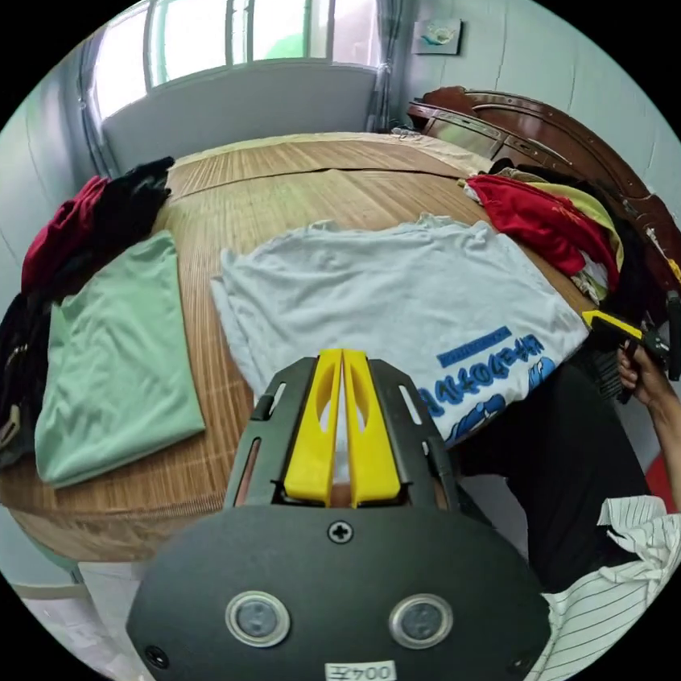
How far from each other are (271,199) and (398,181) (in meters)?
0.470

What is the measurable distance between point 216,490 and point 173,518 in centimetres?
7.3

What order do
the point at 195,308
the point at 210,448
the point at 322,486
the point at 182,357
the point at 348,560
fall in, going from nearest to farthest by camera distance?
the point at 348,560
the point at 322,486
the point at 210,448
the point at 182,357
the point at 195,308

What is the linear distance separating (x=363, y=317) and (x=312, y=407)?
244 millimetres

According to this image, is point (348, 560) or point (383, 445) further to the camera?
point (383, 445)

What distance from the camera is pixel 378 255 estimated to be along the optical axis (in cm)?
40.6

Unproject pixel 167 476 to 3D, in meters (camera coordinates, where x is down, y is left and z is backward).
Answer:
(0.152, 0.201, -0.186)

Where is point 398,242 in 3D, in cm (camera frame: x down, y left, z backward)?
(-19.8, -11.5, -42.9)

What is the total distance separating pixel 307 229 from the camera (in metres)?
0.399

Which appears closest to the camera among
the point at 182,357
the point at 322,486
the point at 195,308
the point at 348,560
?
the point at 348,560

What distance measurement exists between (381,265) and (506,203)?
2.037 feet

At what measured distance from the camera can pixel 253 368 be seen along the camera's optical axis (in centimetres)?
24.5

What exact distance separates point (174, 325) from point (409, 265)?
410mm

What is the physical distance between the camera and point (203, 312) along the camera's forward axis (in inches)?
12.59

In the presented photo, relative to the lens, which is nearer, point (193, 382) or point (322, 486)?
point (322, 486)

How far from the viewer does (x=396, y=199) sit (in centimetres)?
60.6

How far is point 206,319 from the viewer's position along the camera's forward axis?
313mm

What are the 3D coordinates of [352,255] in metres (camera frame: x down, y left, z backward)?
(-0.152, -0.022, -0.392)

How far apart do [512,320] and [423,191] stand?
0.600 m

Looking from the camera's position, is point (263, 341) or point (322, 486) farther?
point (263, 341)

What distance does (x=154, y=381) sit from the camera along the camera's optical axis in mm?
240

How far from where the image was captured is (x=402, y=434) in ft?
0.246

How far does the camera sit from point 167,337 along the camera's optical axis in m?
0.280
